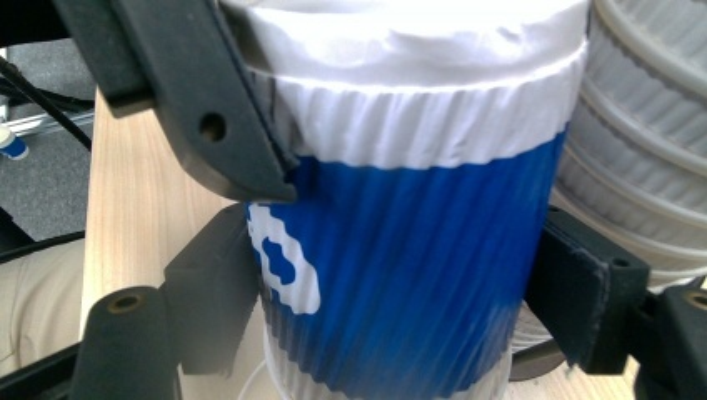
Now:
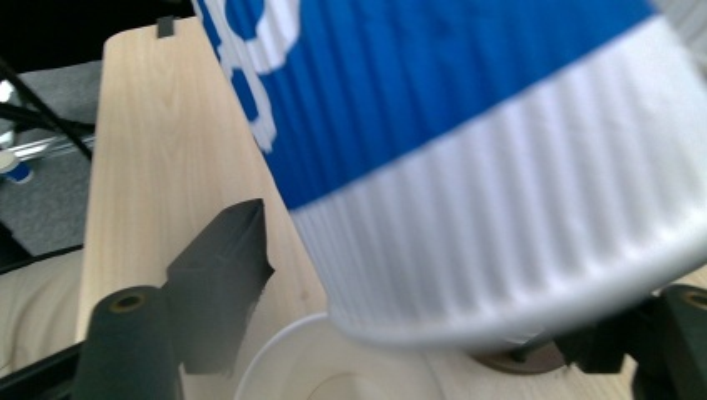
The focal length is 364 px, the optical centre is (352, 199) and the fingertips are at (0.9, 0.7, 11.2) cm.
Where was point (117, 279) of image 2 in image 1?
[117, 278]
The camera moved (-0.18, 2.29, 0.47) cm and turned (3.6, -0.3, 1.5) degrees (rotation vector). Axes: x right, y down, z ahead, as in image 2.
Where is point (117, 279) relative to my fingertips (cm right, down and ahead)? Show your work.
Same point in image 1: (117, 278)
Lens distortion: small
With the camera's turn undone = (117, 278) rotated by (-3.6, 0.3, -1.5) degrees = (118, 308)
Parallax in y = 308 - 279 = 29 px
Pixels from centre = 308 - 199 = 109 px
Depth = (focal length * move down - pixels from centre * move ahead) / parallax = (364 * 2.29 - 109 * 0.47) / 29 = (833.56 - 51.23) / 29 = 782.33 / 29 = 27.0 cm
Right of the camera: about -17.6 cm
Down from the camera: about 6.0 cm
From the fingertips = (right, down, depth) - fingertips = (-17.6, 6.0, 27.0) - (0.9, 0.7, 11.2) = (-18.5, 5.3, 15.8) cm
Between the fingers? no
